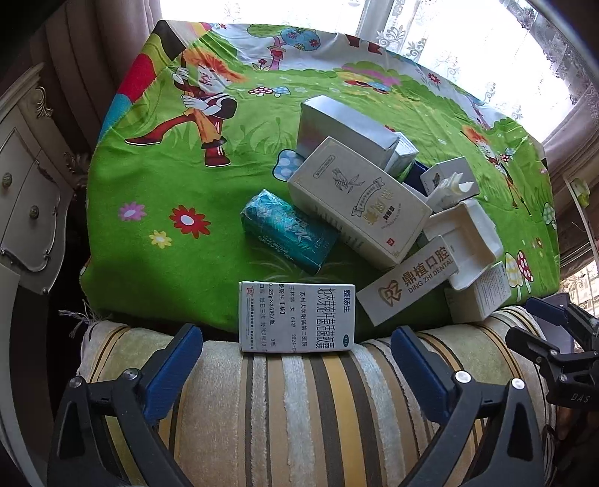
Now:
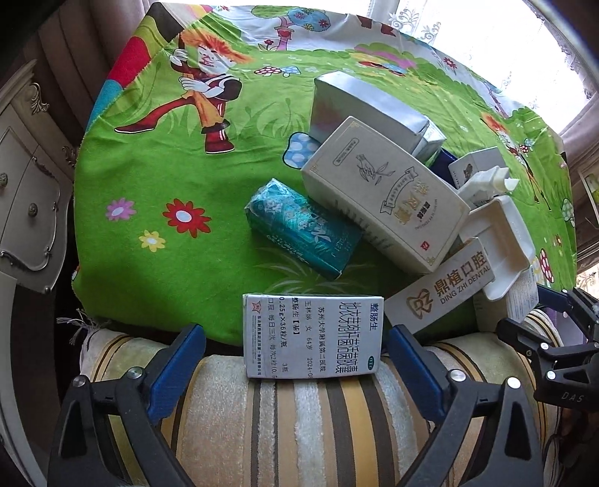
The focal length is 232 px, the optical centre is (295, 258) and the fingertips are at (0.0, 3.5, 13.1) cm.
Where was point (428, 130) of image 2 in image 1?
[399, 146]
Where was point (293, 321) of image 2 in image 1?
[279, 303]
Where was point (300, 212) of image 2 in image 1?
[286, 217]
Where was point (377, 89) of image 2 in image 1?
[356, 111]
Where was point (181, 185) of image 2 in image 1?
[184, 193]
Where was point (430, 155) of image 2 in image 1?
[404, 167]
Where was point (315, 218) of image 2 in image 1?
[299, 221]
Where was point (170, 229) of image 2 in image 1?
[176, 230]
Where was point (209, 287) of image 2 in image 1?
[208, 279]
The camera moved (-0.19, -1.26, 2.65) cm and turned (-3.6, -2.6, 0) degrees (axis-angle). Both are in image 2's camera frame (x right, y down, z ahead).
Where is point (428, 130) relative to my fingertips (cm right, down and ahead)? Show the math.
Same point in image 1: (399, 146)
Lens distortion: too large to triangulate
Depth by eye ~ 15.8 cm
Right of the camera ~ 11.9 cm
Down from the camera ~ -11.4 cm
Offset = (right, down, depth) - fingertips = (11.9, -11.4, 15.8) - (0.0, 3.5, 13.1) = (11.9, -14.9, 2.7) cm
Between the fingers? no
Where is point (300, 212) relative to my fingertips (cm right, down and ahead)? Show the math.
Same point in image 1: (286, 217)
Lens distortion: small
With the camera's turn undone = (286, 217) rotated by (3.6, 2.6, 0) degrees = (296, 202)
Disparity in y = 202 - 212 = -10 px
Pixels from centre = 202 - 258 = -56 px
Depth = (focal length * move down - pixels from centre * move ahead) / disparity = (232 * (-1.26) - (-56) * 2.65) / (-10) = (-292.32 - (-148.4)) / (-10) = -143.92 / (-10) = 14.4 cm
Right of the camera = (x - centre x) * depth / focal length = (300 - 295) * 14.4 / 232 = 0.3 cm
Down from the camera = (y - centre y) * depth / focal length = (212 - 258) * 14.4 / 232 = -2.9 cm
Offset = (right, down, depth) - fingertips = (0.3, -2.9, 14.4) - (0.0, 3.5, 13.1) = (0.3, -6.4, 1.3) cm
Between the fingers? no
